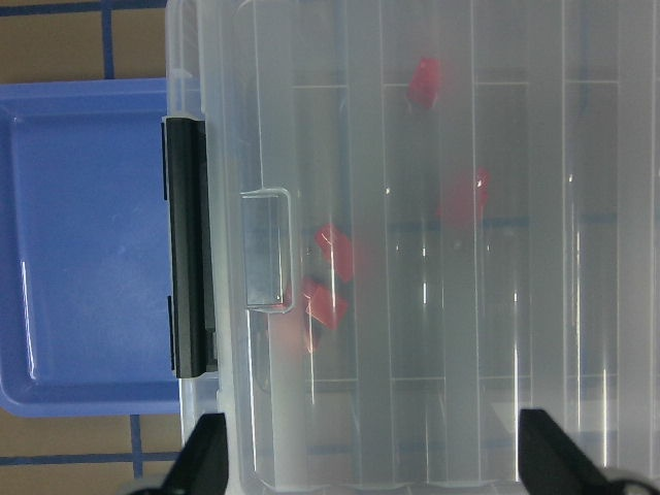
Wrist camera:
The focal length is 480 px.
Prompt: Which is further off, the surface at 155,74 or the surface at 175,302?
Response: the surface at 155,74

Prompt: How far is the surface at 100,459 from the surface at 155,74, in inches?
Response: approx. 16.4 in

Prompt: For this image, determine the depth of the surface at 139,455. Use inches.
Response: approx. 20.4 in

Prompt: For this image, determine the depth of the surface at 139,65. Use inches.
Response: approx. 19.3 in

Prompt: Find the distance between the surface at 139,65 and the surface at 139,455. Use inches.
Response: approx. 16.3 in

